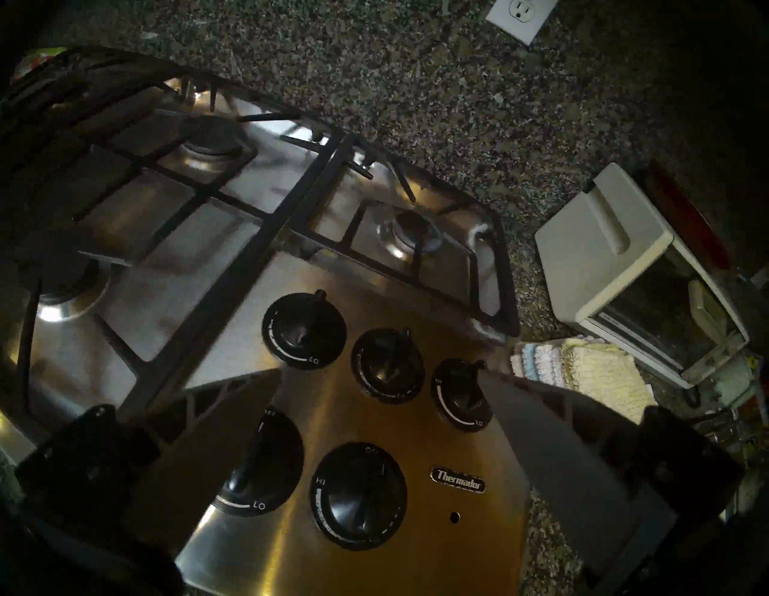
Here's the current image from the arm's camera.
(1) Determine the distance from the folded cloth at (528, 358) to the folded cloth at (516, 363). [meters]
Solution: 0.022
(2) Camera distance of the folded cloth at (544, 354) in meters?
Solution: 0.263
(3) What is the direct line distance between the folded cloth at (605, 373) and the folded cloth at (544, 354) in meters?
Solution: 0.057
